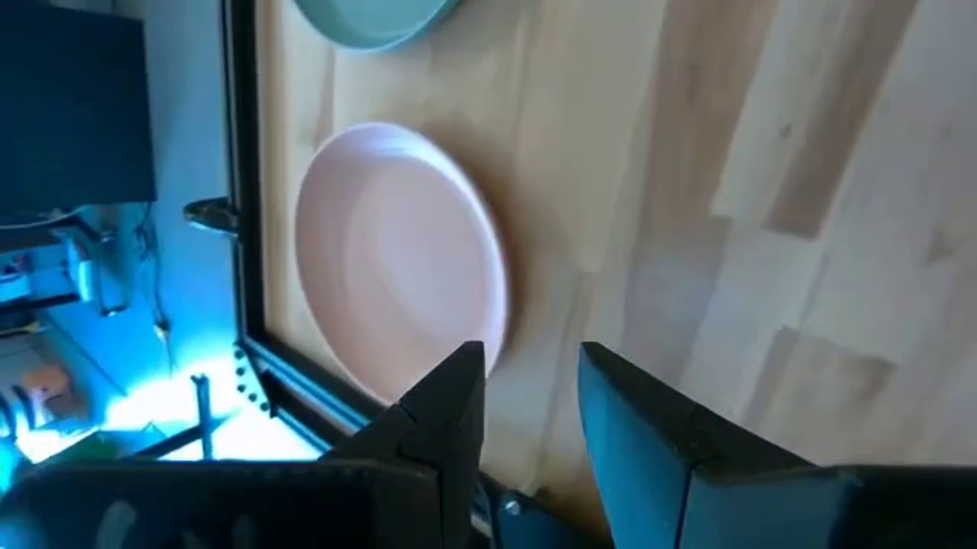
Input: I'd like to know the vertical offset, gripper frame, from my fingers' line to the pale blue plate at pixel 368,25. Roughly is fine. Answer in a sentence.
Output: The up/down move of the end effector in its own frame that lines it up with the pale blue plate at pixel 368,25 is 0.10 metres up.
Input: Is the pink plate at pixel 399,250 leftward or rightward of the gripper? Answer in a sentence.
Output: To grasp the pink plate at pixel 399,250, the jaws have to slide left.
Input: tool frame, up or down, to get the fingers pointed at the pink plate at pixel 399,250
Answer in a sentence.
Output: In gripper coordinates, the vertical direction toward the pink plate at pixel 399,250 is down.
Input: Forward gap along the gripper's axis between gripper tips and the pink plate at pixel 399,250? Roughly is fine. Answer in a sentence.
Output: Along the tool axis, the pink plate at pixel 399,250 sits beyond the tool tip by 0.24 metres.
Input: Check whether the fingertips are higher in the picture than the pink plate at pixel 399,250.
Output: No.
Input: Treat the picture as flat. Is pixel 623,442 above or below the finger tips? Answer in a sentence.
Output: In the picture, pixel 623,442 is below the finger tips.
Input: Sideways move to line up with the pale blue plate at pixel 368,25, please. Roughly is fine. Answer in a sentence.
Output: The lateral offset of the pale blue plate at pixel 368,25 from the gripper fingertips is 0.09 metres left.
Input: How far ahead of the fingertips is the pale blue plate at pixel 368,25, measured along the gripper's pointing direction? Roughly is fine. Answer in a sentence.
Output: Moving straight along its axis, the tool tip reaches the level of the pale blue plate at pixel 368,25 after 0.25 metres.
